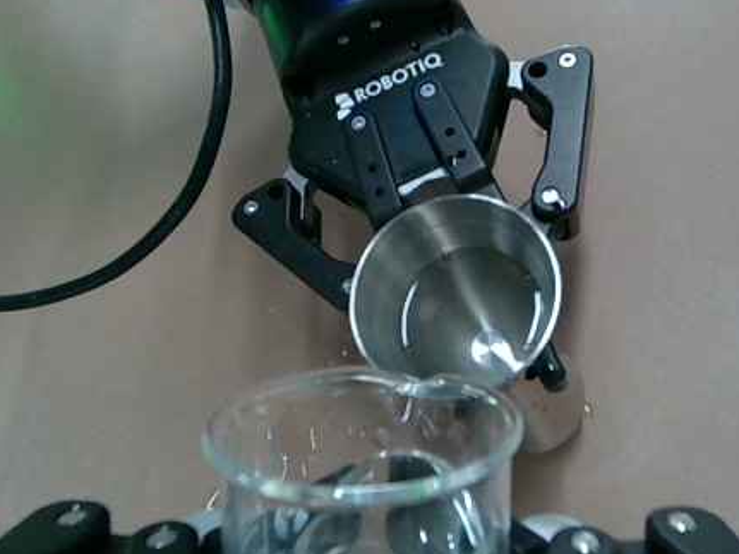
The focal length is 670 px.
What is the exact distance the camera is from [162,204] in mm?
404

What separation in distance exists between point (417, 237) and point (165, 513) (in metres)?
0.214

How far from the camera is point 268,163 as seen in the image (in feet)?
1.257

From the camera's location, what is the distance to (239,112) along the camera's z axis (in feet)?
1.348

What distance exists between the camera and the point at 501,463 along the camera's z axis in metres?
0.121

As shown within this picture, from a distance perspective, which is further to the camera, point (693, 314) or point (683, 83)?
point (683, 83)

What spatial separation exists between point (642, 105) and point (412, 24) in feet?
0.476

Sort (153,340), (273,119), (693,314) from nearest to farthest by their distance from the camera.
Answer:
(693,314), (153,340), (273,119)

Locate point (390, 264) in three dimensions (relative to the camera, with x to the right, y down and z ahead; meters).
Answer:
(0.006, -0.003, 0.173)

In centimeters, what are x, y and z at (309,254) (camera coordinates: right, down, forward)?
(-1.9, -0.7, 21.3)

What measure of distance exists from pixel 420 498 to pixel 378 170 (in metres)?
0.120

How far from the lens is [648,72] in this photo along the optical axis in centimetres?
30.8

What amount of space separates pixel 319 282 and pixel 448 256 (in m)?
0.051

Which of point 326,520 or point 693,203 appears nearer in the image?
point 326,520

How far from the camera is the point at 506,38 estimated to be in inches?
13.84

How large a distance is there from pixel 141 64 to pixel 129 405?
0.245 metres

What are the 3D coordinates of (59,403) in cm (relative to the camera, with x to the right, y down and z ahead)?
(-16.2, 6.6, 37.1)

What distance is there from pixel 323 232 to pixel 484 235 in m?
0.186

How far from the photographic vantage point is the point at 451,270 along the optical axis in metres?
0.174

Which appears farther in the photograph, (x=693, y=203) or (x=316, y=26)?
(x=693, y=203)

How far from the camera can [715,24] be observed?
0.303m

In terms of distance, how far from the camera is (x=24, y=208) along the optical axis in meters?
0.452

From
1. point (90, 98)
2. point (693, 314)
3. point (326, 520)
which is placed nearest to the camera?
point (326, 520)
